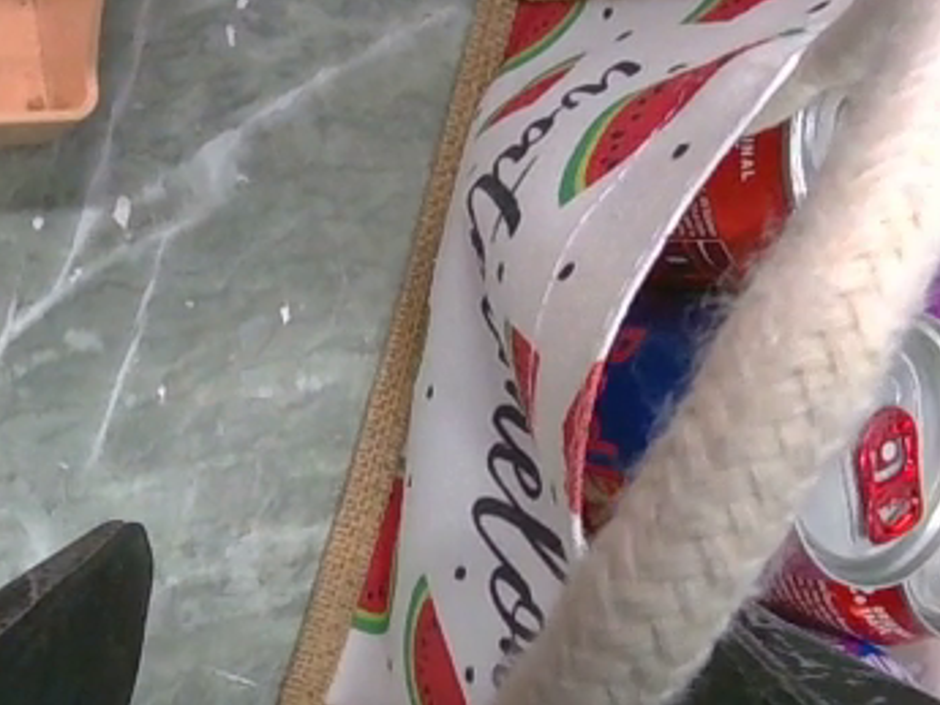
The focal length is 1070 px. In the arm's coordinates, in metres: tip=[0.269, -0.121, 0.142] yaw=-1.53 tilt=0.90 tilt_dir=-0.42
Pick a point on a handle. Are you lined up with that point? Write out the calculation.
Handle: at (930, 31)
Going straight down, the gripper lands at: (143, 446)
Error right in the image ≈ 0.008 m
Error up in the image ≈ 0.055 m
Image right, in the arm's axes = (cos(yaw), sin(yaw)) = (cos(-1.53), sin(-1.53)) = (0.041, -0.999)
Image up, in the arm's axes = (-sin(yaw), cos(yaw)) = (0.999, 0.041)
Move = error right × image right + error up × image up = 0.008 × (0.041, -0.999) + 0.055 × (0.999, 0.041) = (0.055, -0.006) m
New position = tip + move = (0.269, -0.121) + (0.055, -0.006) = (0.324, -0.127) m
Distance to move = √(0.055² + (-0.006)²) = 0.055 m
Lined up (within 0.02 m)? 0.055 ≥ 0.02, so no
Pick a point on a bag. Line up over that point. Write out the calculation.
Bag: at (374, 703)
Going straight down, the gripper lands at: (143, 446)
Error right in the image ≈ 0.053 m
Error up in the image ≈ -0.069 m
Image right, in the arm's axes = (cos(yaw), sin(yaw)) = (cos(-1.53), sin(-1.53)) = (0.041, -0.999)
Image up, in the arm's axes = (-sin(yaw), cos(yaw)) = (0.999, 0.041)
Move = error right × image right + error up × image up = 0.053 × (0.041, -0.999) + (-0.069) × (0.999, 0.041) = (-0.067, -0.056) m
New position = tip + move = (0.269, -0.121) + (-0.067, -0.056) = (0.202, -0.177) m
Distance to move = √((-0.067)² + (-0.056)²) = 0.087 m
Already lined up (within 0.02 m)? 0.087 ≥ 0.02, so no
